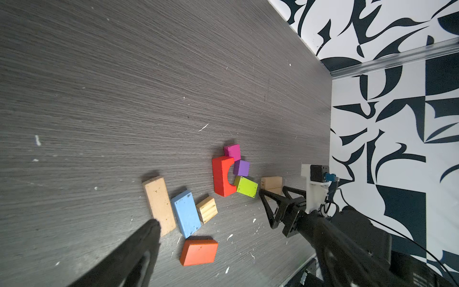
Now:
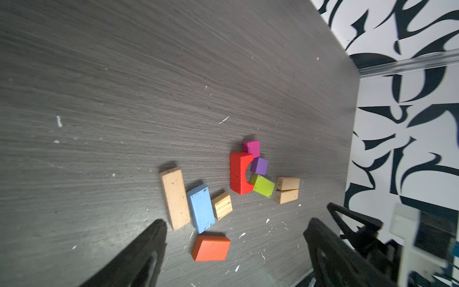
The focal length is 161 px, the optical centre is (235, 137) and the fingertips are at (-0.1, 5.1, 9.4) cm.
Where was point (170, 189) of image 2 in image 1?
[153, 198]
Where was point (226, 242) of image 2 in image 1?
[214, 245]
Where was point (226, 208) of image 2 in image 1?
[212, 211]
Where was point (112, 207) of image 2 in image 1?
[96, 220]
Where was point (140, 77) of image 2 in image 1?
[118, 93]
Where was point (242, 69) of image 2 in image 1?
[218, 79]
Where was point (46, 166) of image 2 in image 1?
[25, 185]
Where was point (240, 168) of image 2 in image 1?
[222, 171]
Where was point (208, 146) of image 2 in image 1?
[189, 153]
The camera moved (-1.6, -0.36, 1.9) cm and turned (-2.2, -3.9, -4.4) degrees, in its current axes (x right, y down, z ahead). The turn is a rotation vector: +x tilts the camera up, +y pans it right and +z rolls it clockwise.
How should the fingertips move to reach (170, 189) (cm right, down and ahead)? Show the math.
In image 1: (153, 198)
Lens distortion: small
Without the rotation = (153, 198) rotated by (2.2, 3.9, 4.4) degrees = (163, 183)
Shift in x = 163 - 170 = -7 px, too small to triangulate
Depth by eye ≈ 20.7 cm
Right of the camera ≈ -8.4 cm
Down from the camera ≈ 6.4 cm
From the fingertips = (right, down, depth) - fingertips = (-8.4, 6.4, 20.7) - (-0.1, 5.1, 9.4) = (-8.3, 1.3, 11.3) cm
Would the fingertips close on that exact spot? no
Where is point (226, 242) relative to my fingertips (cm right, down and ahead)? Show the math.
In image 1: (214, 245)
Lens distortion: small
Without the rotation = (214, 245) rotated by (2.2, 3.9, 4.4) degrees = (218, 234)
Shift in x = 218 - 226 = -8 px, too small to triangulate
Depth by eye ≈ 27.2 cm
Right of the camera ≈ -1.5 cm
Down from the camera ≈ 16.8 cm
From the fingertips = (right, down, depth) - fingertips = (-1.5, 16.8, 27.2) - (-0.1, 5.1, 9.4) = (-1.4, 11.7, 17.8) cm
Would the fingertips close on that exact spot? no
